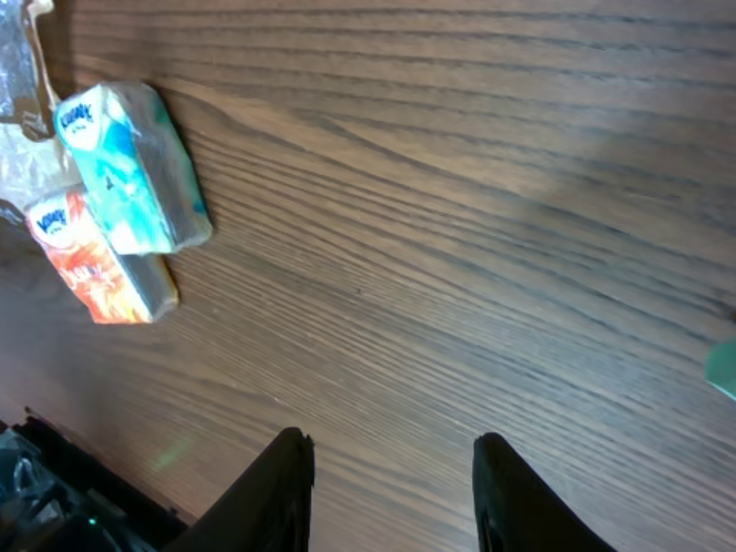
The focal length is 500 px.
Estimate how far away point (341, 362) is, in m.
0.238
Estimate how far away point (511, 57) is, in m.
0.147
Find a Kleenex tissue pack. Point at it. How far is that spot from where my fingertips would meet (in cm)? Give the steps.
Where the fingertips would meet: pixel (403, 456), depth ≈ 9.5 cm
Kleenex tissue pack: pixel (114, 128), depth ≈ 20.2 cm
Forward = object depth − fingertip depth = 20.2 − 9.5 = 10.7 cm
Right of the fingertips ≈ -11.9 cm
Down from the fingertips ≈ -9.4 cm
Total distance = √(forward² + right² + down²) = √(10.7² + (-11.9)² + (-9.4)²) = 18.6 cm
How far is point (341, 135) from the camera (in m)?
0.186
